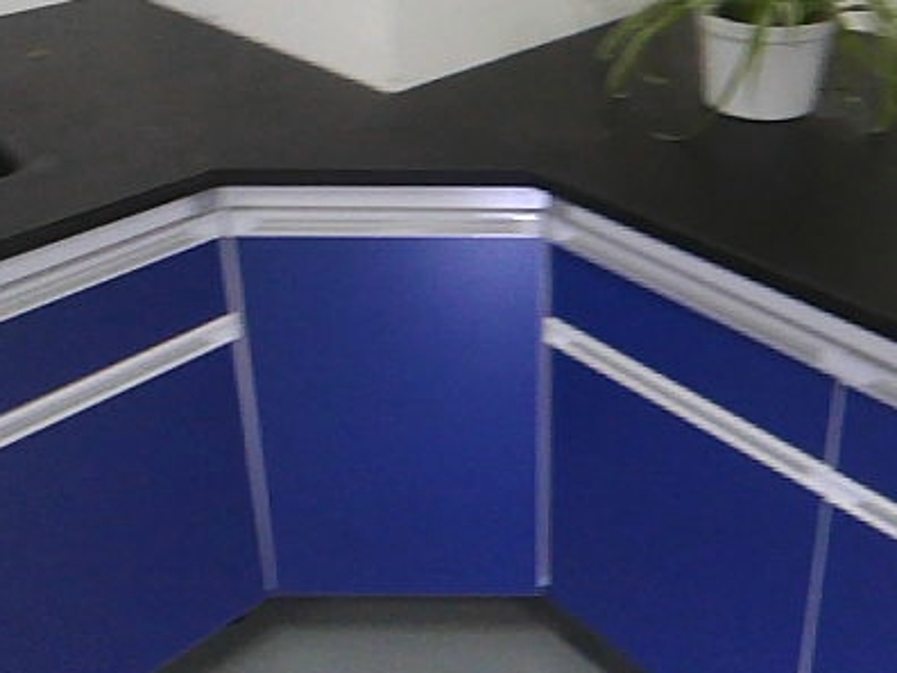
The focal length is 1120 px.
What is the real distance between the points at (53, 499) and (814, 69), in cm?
111.0
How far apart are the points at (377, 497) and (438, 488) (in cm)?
8.4
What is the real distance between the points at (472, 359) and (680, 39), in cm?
47.6
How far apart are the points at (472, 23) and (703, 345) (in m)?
0.634
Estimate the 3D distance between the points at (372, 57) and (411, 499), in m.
0.596
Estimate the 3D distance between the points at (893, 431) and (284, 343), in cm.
73.2
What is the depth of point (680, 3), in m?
1.344
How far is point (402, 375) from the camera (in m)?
1.425
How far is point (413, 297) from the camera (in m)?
1.378
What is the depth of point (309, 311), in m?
1.387
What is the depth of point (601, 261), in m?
1.251
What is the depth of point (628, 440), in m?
1.300
